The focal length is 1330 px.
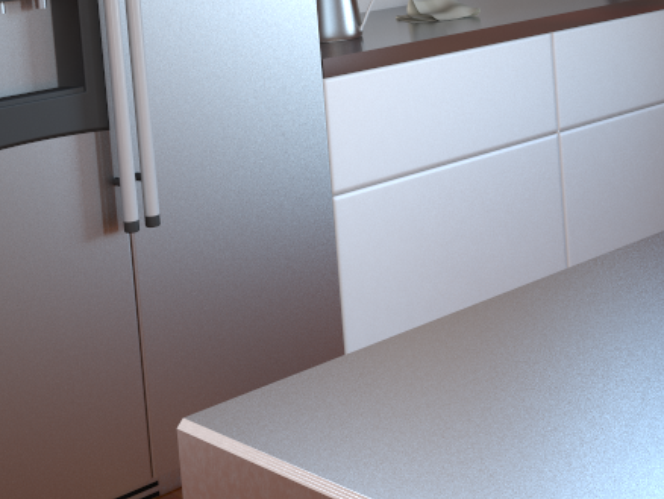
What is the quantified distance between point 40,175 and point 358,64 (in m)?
0.84

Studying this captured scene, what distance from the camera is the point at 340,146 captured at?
3137 mm

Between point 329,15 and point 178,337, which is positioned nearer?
point 178,337

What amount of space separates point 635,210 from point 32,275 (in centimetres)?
192

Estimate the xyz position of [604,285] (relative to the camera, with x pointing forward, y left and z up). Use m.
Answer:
(1.17, -0.23, -0.03)

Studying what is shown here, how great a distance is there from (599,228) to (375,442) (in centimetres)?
299

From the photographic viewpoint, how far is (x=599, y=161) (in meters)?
3.77

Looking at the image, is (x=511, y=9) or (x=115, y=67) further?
(x=511, y=9)

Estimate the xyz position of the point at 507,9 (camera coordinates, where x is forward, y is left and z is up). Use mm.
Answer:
(3781, -504, 680)

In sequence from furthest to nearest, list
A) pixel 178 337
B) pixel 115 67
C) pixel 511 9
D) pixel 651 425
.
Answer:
pixel 511 9 > pixel 178 337 > pixel 115 67 > pixel 651 425

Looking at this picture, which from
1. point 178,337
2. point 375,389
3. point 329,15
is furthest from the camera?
point 329,15

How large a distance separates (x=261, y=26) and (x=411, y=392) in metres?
2.03

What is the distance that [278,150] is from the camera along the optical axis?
9.87 feet

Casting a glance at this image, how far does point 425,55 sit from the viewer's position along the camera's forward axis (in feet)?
10.7

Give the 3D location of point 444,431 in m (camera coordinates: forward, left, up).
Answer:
(0.91, -0.07, -0.12)

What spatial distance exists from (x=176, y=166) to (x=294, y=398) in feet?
6.20

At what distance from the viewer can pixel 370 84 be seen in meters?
3.17

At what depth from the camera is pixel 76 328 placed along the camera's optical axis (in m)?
2.76

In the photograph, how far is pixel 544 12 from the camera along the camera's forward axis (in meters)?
3.62

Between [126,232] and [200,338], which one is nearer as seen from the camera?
[126,232]

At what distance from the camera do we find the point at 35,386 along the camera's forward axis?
107 inches

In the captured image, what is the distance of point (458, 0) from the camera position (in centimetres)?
417

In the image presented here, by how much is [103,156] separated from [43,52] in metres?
0.24
